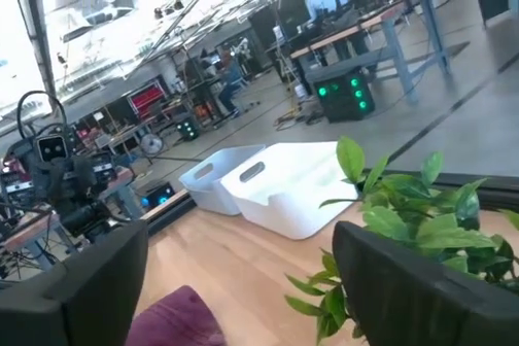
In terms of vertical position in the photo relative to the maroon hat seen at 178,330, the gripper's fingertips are further up.
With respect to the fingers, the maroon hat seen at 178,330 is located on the left.
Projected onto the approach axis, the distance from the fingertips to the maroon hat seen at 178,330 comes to 19 cm.
